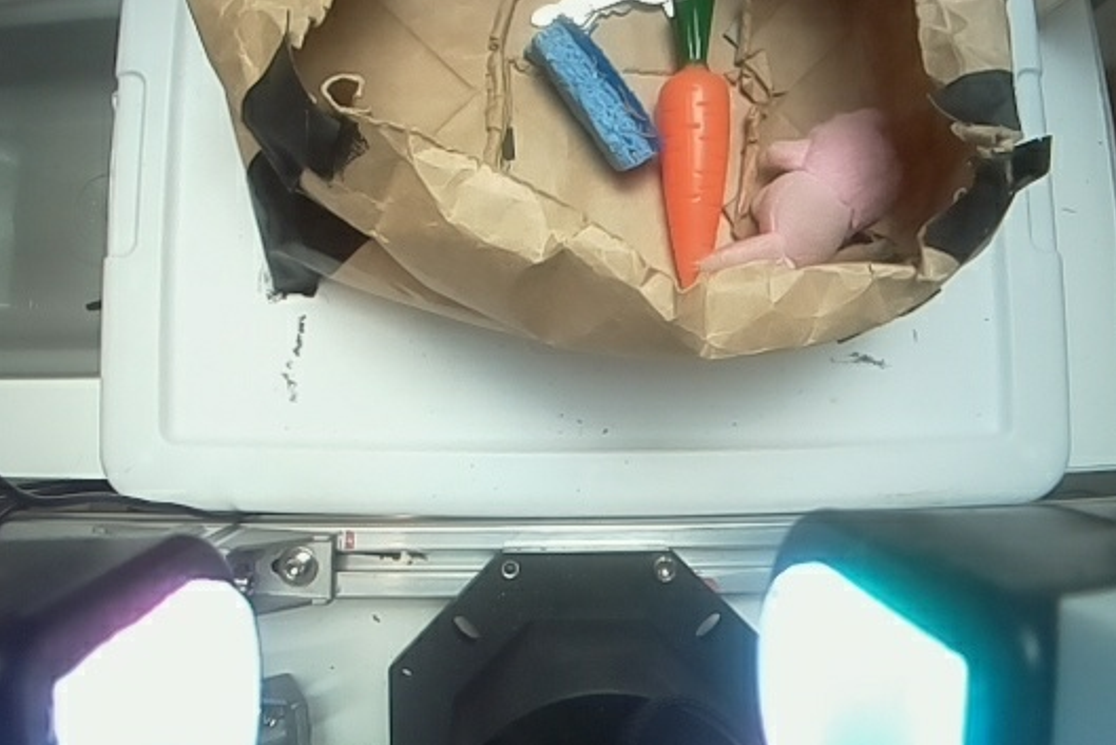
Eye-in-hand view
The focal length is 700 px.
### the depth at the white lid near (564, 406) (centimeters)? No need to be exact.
30 centimeters.

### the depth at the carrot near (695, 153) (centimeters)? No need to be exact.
29 centimeters.

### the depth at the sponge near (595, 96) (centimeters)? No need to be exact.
28 centimeters.

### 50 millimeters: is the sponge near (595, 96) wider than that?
No.

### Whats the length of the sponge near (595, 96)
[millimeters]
73 millimeters.

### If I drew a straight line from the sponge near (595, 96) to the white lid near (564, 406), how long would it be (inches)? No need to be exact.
5 inches.

